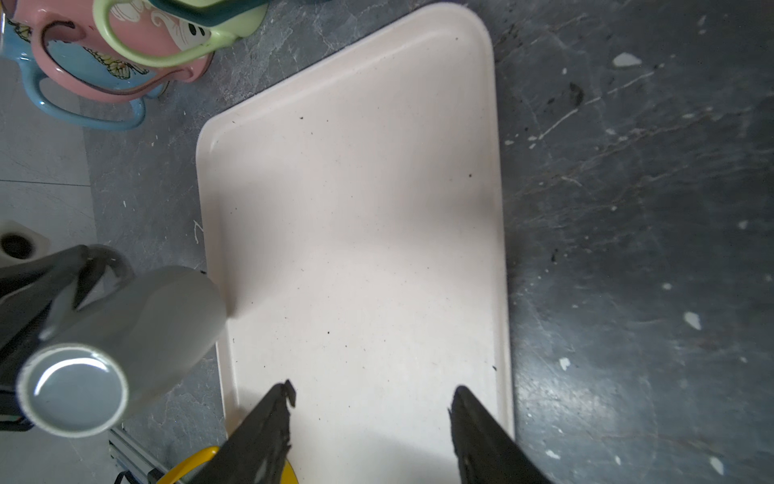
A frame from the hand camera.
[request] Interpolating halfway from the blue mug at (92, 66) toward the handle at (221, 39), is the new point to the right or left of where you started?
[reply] right
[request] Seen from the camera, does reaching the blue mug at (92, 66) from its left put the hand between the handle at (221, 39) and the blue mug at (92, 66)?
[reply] no
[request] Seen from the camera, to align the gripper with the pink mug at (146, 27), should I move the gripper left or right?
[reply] left
